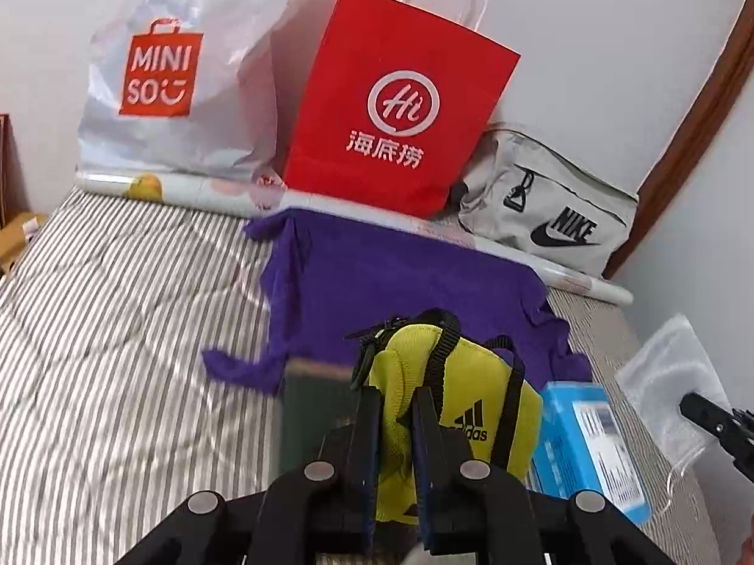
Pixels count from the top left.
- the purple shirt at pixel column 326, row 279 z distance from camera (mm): 376
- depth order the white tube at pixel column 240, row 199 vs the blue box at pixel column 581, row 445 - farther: white tube
